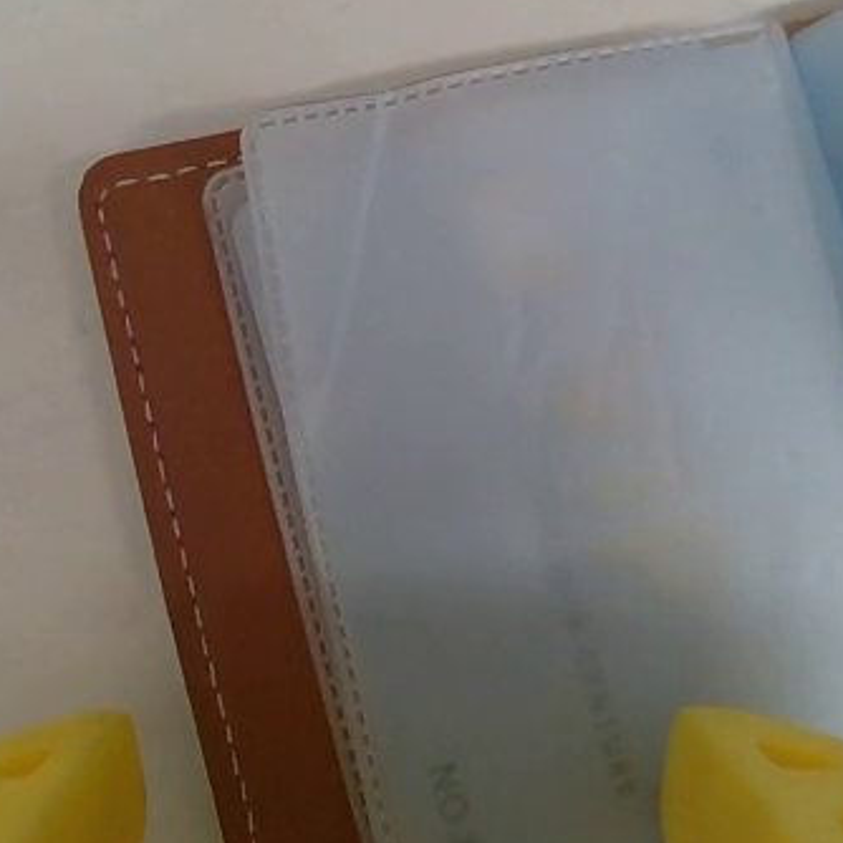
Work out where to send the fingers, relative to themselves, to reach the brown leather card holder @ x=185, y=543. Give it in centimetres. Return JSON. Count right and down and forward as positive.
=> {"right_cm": -2.2, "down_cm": -1.5, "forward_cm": 1.4}
